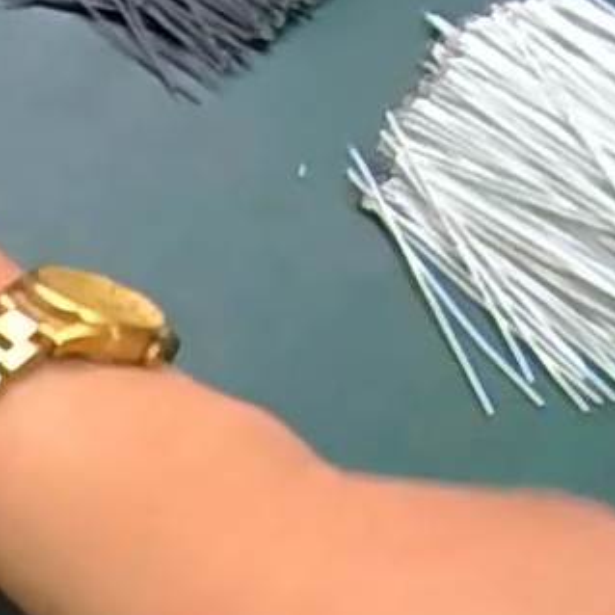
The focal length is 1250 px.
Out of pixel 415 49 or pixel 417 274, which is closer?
pixel 417 274

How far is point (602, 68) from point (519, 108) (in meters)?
0.032

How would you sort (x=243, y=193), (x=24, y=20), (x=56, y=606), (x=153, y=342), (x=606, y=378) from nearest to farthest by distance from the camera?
(x=56, y=606), (x=153, y=342), (x=606, y=378), (x=243, y=193), (x=24, y=20)

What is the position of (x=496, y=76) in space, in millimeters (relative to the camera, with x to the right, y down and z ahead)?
(49, -60, 325)

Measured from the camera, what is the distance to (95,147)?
1.122ft

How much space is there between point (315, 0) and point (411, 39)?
1.21 inches

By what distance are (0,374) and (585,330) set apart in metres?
0.155

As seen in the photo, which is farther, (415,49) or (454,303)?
(415,49)

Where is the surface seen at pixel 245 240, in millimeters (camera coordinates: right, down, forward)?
(-16, -18, 326)

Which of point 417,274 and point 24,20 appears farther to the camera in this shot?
point 24,20

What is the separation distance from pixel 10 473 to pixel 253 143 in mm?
161

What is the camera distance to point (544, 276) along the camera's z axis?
312mm

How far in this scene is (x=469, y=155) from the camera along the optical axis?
0.320 meters

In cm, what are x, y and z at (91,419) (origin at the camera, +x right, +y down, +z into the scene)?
(-3.5, 1.8, 20.3)

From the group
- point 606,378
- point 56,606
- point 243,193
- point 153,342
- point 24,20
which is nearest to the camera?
point 56,606

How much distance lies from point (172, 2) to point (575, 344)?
0.505 feet

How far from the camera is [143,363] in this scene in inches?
8.52

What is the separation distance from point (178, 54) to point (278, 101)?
0.113 feet

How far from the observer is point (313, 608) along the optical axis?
17.8 cm

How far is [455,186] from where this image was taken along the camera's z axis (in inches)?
12.61

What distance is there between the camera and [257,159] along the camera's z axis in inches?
13.22

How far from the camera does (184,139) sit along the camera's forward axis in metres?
0.342

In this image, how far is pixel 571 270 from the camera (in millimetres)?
308
